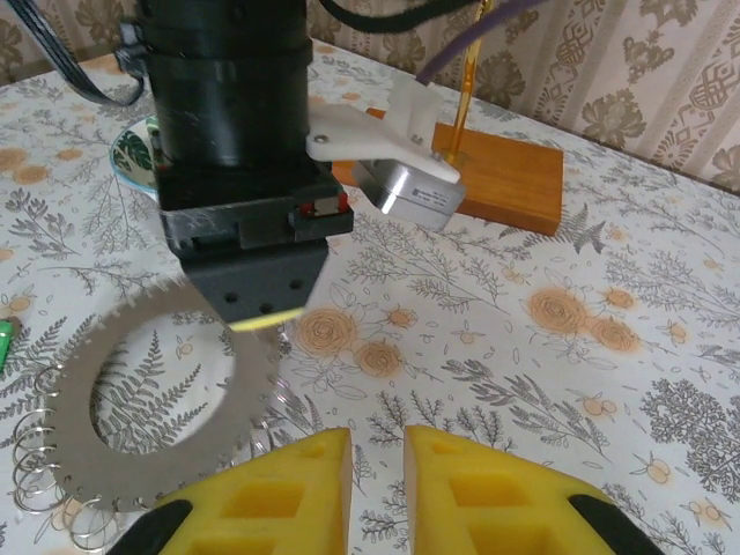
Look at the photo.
- TCP lateral offset to the small green-and-white leaf-patterned bowl located at (x=132, y=155): left by 0.192 metres
- the small green-and-white leaf-patterned bowl located at (x=132, y=155) observed depth: 0.359 metres
